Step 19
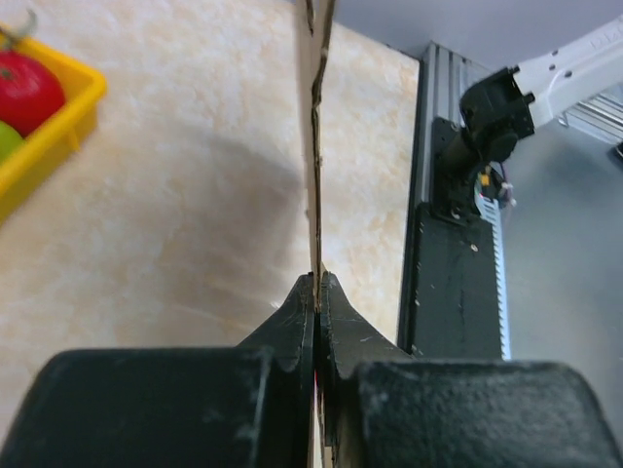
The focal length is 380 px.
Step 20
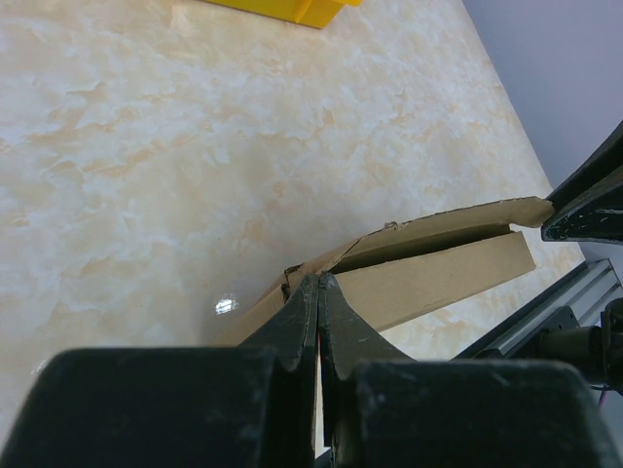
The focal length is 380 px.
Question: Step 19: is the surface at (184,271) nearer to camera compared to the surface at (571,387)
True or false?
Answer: false

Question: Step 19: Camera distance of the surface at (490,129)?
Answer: approximately 450 mm

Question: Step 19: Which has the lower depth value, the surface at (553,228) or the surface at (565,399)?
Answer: the surface at (565,399)

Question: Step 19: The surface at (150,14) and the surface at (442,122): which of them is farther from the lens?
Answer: the surface at (442,122)

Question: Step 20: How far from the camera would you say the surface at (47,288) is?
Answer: approximately 223 mm

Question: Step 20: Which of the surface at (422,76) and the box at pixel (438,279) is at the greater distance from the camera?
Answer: the surface at (422,76)

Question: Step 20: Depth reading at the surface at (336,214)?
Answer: approximately 361 mm

